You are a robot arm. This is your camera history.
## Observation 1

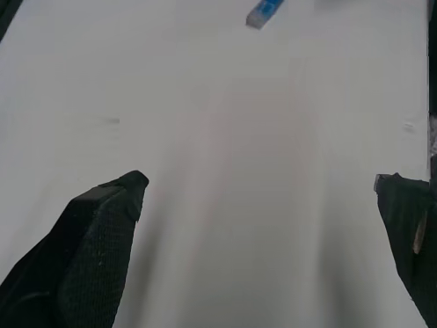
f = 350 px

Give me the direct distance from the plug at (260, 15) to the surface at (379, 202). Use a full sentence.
The 3D distance between the plug at (260, 15) and the surface at (379, 202) comes to 17.3 cm.
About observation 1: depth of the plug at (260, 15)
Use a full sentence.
Relative to the camera, the plug at (260, 15) sits at a depth of 22.9 cm.
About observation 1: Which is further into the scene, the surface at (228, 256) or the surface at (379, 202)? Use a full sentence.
Looking at the surface at (228, 256) and the surface at (379, 202), the one further back is the surface at (228, 256).
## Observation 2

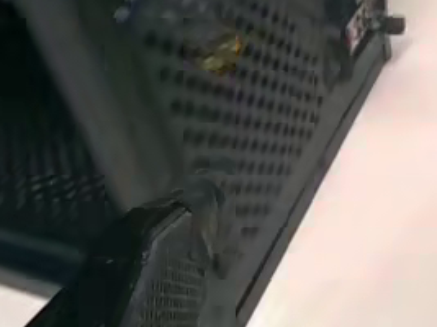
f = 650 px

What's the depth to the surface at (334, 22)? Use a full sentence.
The surface at (334, 22) is at a depth of 26.1 cm.
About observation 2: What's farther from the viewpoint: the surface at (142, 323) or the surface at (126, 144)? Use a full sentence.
Checking the surface at (142, 323) against the surface at (126, 144), the farther from the camera turns out to be the surface at (126, 144).
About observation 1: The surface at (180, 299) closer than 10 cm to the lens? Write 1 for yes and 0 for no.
0
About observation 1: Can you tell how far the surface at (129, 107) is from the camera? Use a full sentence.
Seen from the camera, the surface at (129, 107) lies at a depth of 20.2 cm.
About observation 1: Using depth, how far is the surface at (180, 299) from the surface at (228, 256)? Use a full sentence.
The vector from the surface at (180, 299) to the surface at (228, 256) has a length of 2.6 cm.
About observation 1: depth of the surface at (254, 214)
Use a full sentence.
The distance from the camera to the surface at (254, 214) is 16.0 cm.
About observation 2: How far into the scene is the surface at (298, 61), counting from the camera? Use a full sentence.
The surface at (298, 61) has a depth from the camera of 23.6 cm.
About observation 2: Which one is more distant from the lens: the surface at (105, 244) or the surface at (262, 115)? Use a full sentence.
Of the surface at (105, 244) and the surface at (262, 115), the one sitting further away is the surface at (262, 115).
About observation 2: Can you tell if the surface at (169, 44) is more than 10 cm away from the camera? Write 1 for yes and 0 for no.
1
